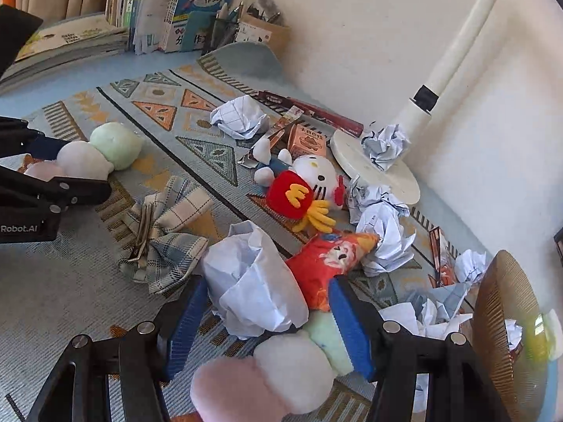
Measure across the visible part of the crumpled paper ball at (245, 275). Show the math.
Physical span ≈ 5.3 cm
Endpoints: (226, 237), (274, 331)
Span in pixels = √((274 − 226)² + (331 − 237)²) = 106 px
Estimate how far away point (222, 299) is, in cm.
11.1
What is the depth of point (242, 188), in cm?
21.2
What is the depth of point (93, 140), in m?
0.159
